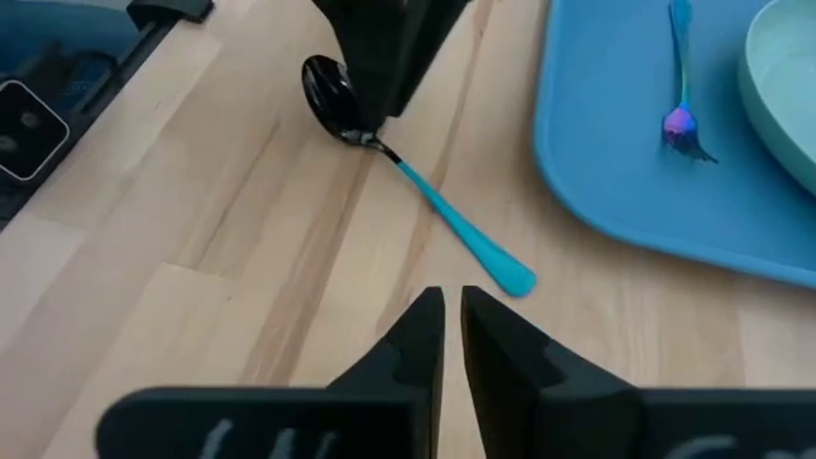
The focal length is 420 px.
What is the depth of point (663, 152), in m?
0.280
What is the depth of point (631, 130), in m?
0.287
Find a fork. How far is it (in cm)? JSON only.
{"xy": [681, 135], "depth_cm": 28.6}
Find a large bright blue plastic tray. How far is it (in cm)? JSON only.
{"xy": [727, 214], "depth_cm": 26.1}
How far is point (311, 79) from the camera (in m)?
0.252
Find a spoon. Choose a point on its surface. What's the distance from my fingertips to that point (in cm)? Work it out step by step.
Where the fingertips would meet: pixel (449, 301), depth: about 10.9 cm
Spoon: pixel (327, 87), depth: about 25.2 cm
Ahead = object depth - fingertip depth = 25.2 - 10.9 = 14.3 cm
Right of the fingertips: about -6.1 cm
Down from the fingertips: about -10.6 cm
Straight-line distance = sqrt(ahead^2 + right^2 + down^2) = sqrt(14.3^2 + (-6.1)^2 + (-10.6)^2) = 18.8 cm
